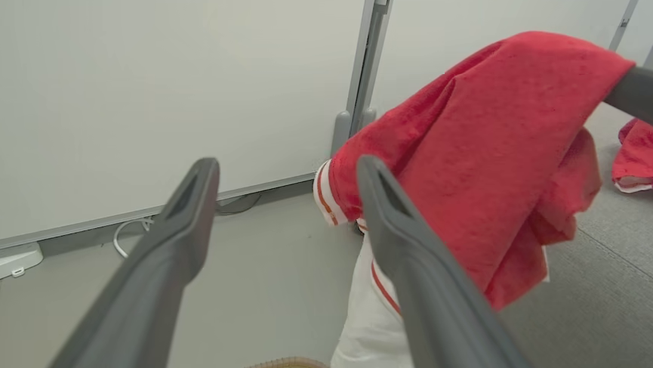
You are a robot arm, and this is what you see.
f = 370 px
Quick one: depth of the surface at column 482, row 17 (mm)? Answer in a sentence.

In camera coordinates, the surface at column 482, row 17 has a depth of 936 millimeters.

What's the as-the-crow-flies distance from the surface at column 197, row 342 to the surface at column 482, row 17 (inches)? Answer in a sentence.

The surface at column 197, row 342 and the surface at column 482, row 17 sit about 38.7 inches from each other.

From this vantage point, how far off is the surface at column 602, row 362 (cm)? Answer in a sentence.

The surface at column 602, row 362 lies at roughly 40.4 centimeters from the camera.

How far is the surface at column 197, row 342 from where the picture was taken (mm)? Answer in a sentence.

The distance between the lens and the surface at column 197, row 342 is 615 millimeters.

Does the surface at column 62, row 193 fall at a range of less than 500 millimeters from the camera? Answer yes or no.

no

